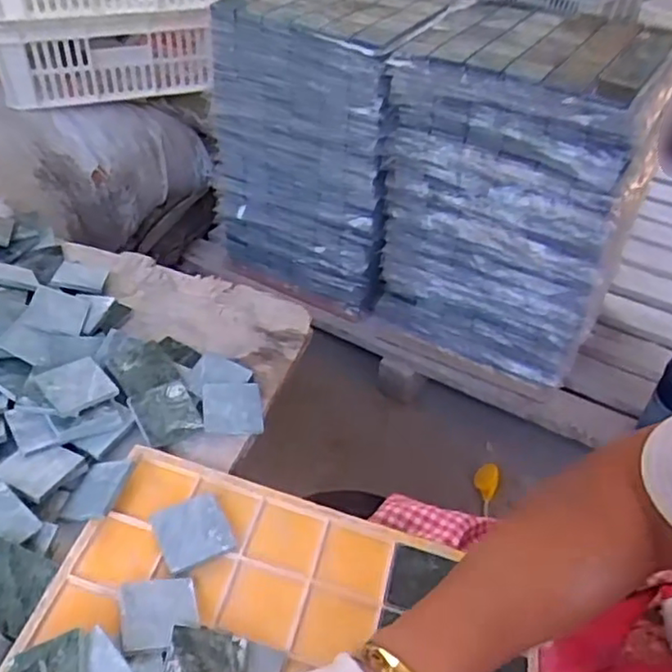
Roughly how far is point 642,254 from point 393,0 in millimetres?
840

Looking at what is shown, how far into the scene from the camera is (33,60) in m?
1.118

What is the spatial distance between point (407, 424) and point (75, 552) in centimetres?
80.3

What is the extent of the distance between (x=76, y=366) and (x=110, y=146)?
80.7 centimetres

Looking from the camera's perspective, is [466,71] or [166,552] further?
[466,71]

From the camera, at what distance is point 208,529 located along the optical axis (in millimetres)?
464

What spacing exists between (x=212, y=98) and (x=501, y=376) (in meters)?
0.726

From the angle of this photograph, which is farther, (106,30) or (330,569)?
(106,30)

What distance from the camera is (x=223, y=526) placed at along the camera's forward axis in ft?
1.543

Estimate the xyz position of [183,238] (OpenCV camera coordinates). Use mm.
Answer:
(-344, -220, 1463)

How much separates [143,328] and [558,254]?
1.953ft

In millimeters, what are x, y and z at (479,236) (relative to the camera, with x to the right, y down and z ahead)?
(216, -151, 1001)

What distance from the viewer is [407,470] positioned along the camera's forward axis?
1.130 meters

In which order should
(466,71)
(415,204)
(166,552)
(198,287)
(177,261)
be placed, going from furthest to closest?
(177,261)
(415,204)
(466,71)
(198,287)
(166,552)

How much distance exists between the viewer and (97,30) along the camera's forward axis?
116.7 cm

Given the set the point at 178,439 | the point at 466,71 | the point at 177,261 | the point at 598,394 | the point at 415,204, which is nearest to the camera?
the point at 178,439

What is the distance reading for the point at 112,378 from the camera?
1.736ft

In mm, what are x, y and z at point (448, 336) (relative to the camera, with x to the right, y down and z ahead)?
(195, 1, 1154)

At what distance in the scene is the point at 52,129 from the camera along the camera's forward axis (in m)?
1.132

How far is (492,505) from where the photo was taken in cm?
103.9

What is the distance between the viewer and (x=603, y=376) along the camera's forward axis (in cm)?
116.8

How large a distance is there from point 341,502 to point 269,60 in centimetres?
84.3

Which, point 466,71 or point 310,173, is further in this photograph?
point 310,173
